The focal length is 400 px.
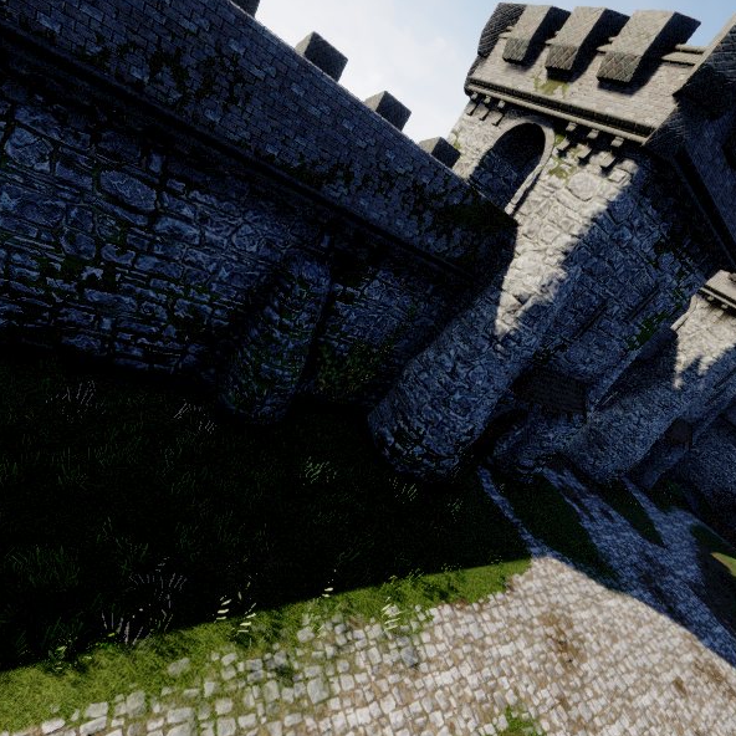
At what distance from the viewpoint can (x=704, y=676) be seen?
16260mm

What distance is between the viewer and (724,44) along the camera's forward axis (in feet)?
32.4

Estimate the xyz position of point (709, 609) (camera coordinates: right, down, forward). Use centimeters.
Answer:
(1897, 1341, 2199)

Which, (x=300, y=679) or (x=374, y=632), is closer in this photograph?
(x=300, y=679)

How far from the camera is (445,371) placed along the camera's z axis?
15294mm

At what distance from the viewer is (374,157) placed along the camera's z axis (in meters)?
11.2

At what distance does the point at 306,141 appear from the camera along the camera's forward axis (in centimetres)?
1031

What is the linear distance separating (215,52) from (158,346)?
838 centimetres

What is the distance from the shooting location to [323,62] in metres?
12.9

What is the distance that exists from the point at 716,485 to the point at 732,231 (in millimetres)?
33869

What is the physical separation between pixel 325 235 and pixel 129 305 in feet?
20.4

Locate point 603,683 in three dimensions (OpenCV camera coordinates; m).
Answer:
(7.76, 10.36, 13.11)

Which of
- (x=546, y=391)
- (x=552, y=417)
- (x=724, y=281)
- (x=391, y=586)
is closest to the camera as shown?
(x=391, y=586)

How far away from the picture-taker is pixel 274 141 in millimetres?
10036

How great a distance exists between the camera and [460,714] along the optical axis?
981 centimetres

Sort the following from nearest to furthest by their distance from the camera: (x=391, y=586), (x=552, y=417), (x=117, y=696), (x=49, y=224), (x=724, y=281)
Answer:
(x=117, y=696)
(x=49, y=224)
(x=391, y=586)
(x=552, y=417)
(x=724, y=281)

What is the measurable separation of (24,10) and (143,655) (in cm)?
1205

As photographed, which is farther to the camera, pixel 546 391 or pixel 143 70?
pixel 546 391

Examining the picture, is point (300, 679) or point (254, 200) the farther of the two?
point (254, 200)

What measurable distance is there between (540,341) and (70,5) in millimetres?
15322

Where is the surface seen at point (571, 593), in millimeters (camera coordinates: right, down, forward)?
(8203, 9081, 16041)

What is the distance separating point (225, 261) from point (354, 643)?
1100 cm

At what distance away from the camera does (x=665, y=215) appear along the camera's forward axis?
13.5 m
